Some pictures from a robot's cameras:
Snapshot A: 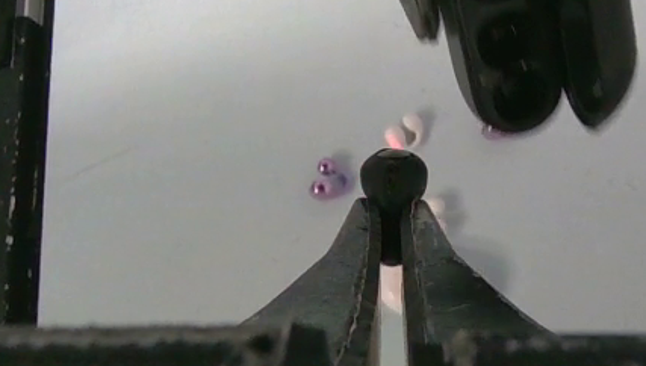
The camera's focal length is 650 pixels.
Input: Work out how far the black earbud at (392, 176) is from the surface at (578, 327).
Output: About 0.319 m
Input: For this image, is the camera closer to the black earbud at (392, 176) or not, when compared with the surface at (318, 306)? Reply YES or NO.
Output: NO
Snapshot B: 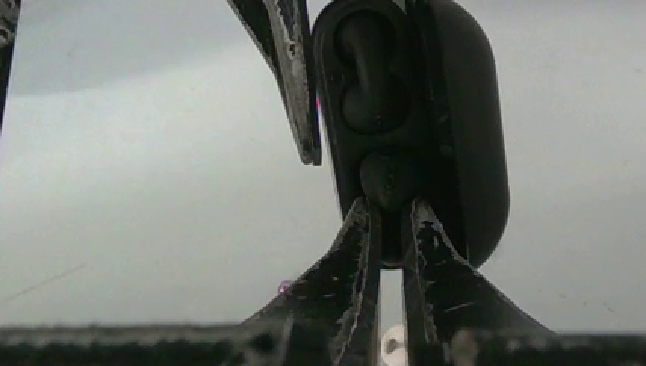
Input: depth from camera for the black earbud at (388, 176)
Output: About 0.145 m
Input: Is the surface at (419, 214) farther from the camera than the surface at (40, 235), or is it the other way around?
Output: The surface at (40, 235)
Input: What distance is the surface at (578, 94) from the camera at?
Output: About 0.458 m
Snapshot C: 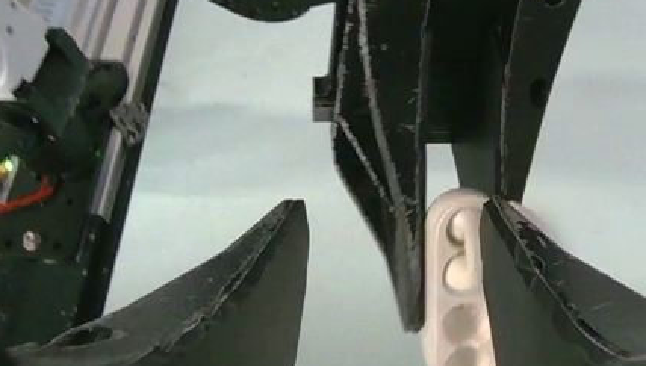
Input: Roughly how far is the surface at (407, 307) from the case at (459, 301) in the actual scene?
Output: About 0.021 m
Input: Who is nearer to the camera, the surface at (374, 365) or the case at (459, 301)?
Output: The case at (459, 301)
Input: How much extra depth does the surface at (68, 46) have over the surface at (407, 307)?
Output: About 0.304 m
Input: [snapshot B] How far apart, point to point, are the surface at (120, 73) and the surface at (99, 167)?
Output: About 0.077 m
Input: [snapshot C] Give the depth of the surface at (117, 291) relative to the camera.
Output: About 0.565 m
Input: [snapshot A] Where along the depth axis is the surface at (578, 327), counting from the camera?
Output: About 0.411 m
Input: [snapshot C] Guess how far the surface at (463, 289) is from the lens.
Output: About 0.198 m
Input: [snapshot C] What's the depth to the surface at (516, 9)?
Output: About 0.189 m
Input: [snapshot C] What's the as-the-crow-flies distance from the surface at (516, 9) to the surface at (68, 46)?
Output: About 0.419 m
